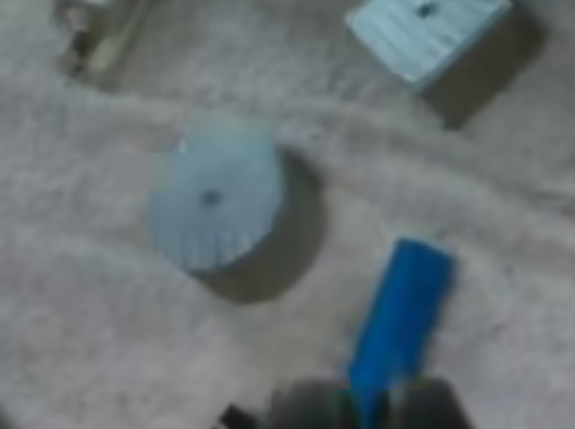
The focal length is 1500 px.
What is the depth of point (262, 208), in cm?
45.0
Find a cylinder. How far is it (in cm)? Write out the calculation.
Position in the image: (401, 306)
Opposite edges: (360, 329), (422, 352)
Size in pixels = sqrt((422 - 360)^2 + (352 - 329)^2) = 66 px
True size: about 1.9 cm
Distance = focal length * true size / size in pixels = 1500 * 1.9 / 66 = 43.2 cm
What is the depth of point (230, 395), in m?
0.460
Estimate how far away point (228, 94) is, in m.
0.514
